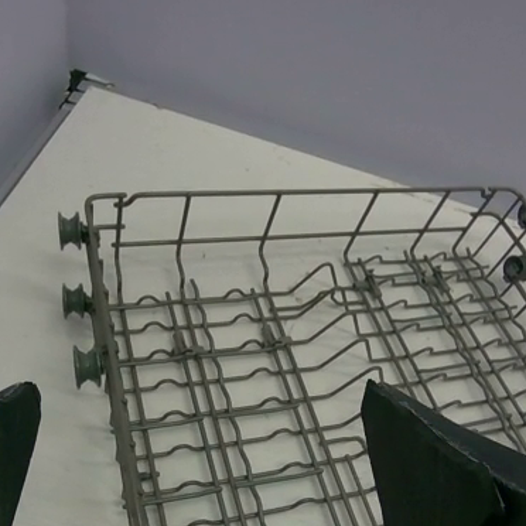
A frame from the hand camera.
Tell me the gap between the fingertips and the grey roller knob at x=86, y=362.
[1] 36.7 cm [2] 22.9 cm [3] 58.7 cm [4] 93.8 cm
[2] 22.9 cm

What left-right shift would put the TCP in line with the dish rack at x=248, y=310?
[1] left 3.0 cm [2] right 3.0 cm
[2] right 3.0 cm

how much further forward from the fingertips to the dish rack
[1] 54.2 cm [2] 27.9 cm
[2] 27.9 cm

